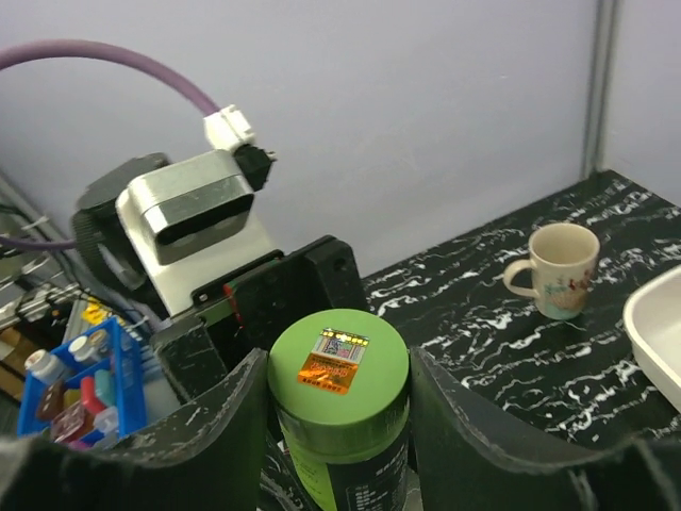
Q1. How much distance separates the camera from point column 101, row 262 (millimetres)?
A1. Looks like 219 millimetres.

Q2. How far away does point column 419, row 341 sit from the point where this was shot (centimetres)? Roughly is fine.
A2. I'd say 70 centimetres.

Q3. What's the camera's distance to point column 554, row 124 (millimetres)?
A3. Approximately 845 millimetres.

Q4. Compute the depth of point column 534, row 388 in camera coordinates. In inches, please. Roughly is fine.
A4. Approximately 23 inches.

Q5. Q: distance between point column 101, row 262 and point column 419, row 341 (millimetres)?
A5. Roughly 563 millimetres in a straight line.

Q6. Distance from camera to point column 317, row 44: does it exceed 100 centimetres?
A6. no

